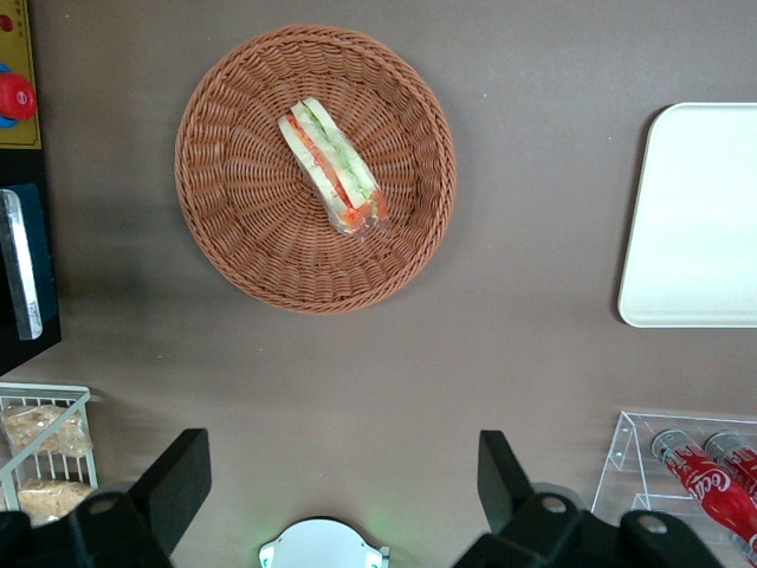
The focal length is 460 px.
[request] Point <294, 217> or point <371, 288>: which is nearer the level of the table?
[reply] point <294, 217>
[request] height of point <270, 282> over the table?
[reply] 0.040 m
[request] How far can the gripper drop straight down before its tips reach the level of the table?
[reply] 0.407 m
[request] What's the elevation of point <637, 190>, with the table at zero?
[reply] 0.000 m
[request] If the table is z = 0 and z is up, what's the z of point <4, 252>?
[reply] 0.112 m
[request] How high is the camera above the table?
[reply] 0.544 m
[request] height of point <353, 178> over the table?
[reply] 0.117 m
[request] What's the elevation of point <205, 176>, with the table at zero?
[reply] 0.031 m
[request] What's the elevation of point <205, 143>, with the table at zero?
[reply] 0.031 m
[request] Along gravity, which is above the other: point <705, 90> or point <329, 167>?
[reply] point <329, 167>
